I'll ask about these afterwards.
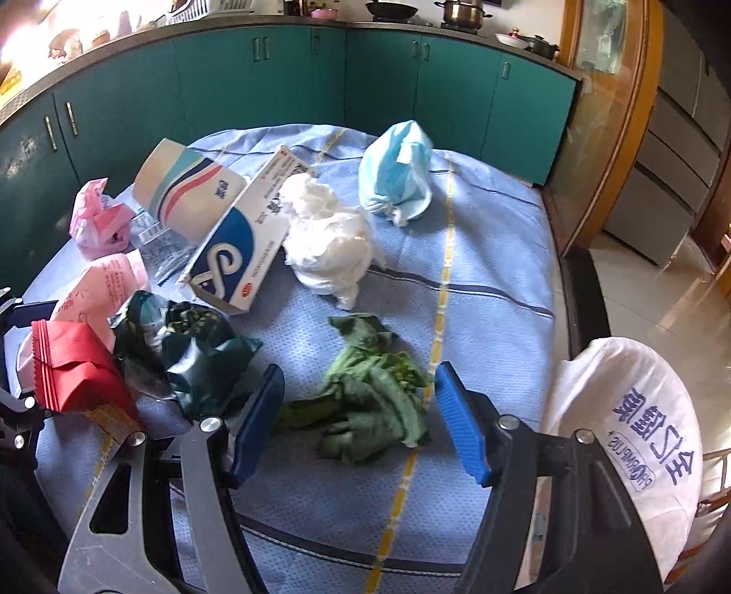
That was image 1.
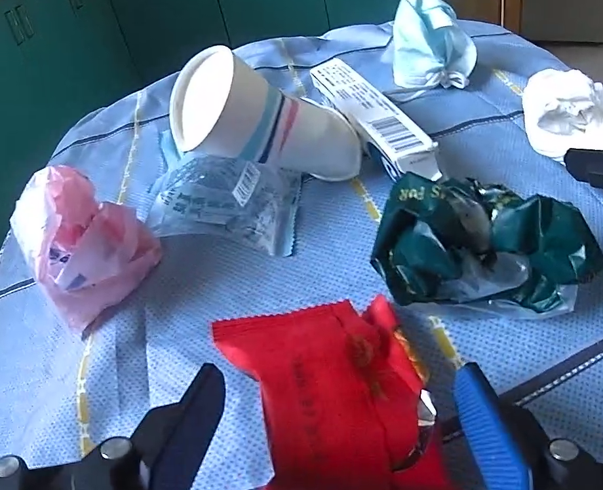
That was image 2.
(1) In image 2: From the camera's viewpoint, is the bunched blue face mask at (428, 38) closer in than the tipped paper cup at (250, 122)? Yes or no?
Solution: No.
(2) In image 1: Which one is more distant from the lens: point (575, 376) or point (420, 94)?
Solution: Point (420, 94).
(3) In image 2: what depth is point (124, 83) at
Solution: 136.6 cm.
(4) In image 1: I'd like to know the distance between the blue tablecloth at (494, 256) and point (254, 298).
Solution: 17.4 cm.
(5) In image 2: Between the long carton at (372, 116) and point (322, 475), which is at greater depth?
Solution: The long carton at (372, 116).
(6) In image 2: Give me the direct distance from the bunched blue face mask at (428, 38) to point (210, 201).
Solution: 20.0 cm.
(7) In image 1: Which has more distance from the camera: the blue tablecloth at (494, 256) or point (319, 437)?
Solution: The blue tablecloth at (494, 256).
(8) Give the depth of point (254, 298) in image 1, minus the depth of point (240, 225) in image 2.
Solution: -4.5 cm.
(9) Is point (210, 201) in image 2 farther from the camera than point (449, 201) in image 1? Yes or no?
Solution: No.
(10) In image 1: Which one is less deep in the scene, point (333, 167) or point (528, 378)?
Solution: Point (528, 378).
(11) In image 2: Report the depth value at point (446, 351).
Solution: 14.2 cm.
